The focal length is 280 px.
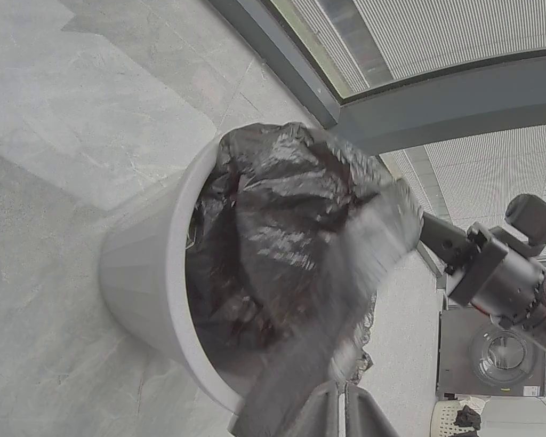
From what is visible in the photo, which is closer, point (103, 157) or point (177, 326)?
point (177, 326)

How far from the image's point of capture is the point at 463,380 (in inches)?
50.85

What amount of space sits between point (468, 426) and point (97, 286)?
2075 mm

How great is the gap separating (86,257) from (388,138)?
578 millimetres

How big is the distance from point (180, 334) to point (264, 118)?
0.48 m

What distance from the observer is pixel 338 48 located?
547mm

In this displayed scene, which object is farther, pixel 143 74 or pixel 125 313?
pixel 143 74

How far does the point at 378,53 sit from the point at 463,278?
559 mm

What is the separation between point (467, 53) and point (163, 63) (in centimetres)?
57.1

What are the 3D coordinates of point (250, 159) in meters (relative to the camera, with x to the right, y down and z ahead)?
(-0.012, -0.031, 0.147)

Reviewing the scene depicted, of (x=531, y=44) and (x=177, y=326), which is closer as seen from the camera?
(x=177, y=326)

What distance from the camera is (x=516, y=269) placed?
5.59 inches

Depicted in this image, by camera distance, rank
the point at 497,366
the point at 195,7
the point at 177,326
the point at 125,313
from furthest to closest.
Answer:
1. the point at 497,366
2. the point at 195,7
3. the point at 125,313
4. the point at 177,326

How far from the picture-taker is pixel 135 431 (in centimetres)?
27.9

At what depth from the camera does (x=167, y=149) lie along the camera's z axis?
1.241 ft

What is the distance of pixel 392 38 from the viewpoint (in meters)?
0.48

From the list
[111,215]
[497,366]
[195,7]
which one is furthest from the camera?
[497,366]

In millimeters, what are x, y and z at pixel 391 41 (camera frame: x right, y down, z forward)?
(226, -377, 489)

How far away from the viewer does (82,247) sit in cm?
28.2

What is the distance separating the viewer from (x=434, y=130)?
50.0 cm

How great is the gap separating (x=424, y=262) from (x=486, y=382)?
899mm

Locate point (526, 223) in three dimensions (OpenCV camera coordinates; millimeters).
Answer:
(178, 0, 144)

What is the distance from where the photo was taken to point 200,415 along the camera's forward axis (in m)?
0.35
